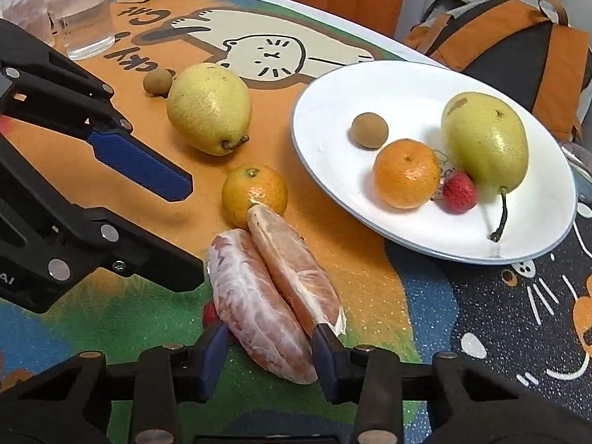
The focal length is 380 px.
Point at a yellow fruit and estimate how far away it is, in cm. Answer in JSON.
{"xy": [248, 186], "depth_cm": 21.3}
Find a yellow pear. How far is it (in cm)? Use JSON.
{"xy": [209, 98], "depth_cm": 24.1}
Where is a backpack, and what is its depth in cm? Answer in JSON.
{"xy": [500, 41], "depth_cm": 47.3}
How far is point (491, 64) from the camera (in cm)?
47.8
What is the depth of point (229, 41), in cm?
41.8
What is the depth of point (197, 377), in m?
0.096
